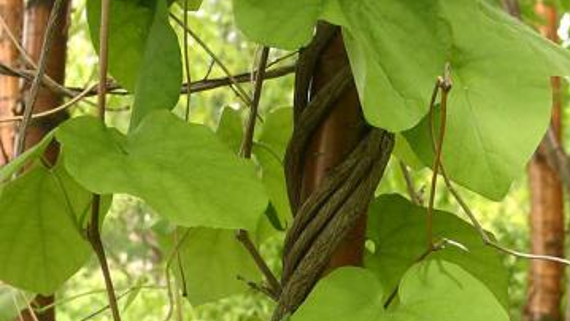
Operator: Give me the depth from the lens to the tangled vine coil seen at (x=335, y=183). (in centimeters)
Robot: Approximately 133.8 cm.
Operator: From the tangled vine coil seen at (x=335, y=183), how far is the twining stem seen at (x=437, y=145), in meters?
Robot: Somewhere around 0.116 m.
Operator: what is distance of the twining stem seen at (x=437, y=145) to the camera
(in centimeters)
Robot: I'd say 125.3 cm.
